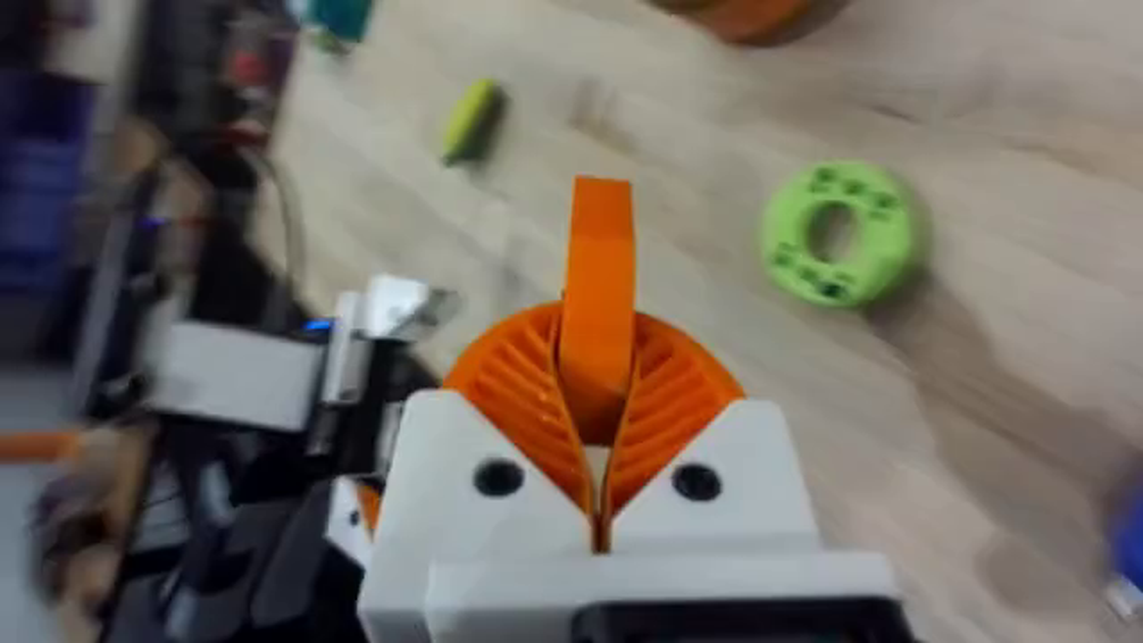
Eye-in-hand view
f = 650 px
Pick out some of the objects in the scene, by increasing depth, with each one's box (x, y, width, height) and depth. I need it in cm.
1. orange round object: [443, 179, 300, 371]; 11.8 cm
2. green ring: [759, 161, 163, 146]; 36.8 cm
3. yellow-green marker: [443, 79, 64, 85]; 64.1 cm

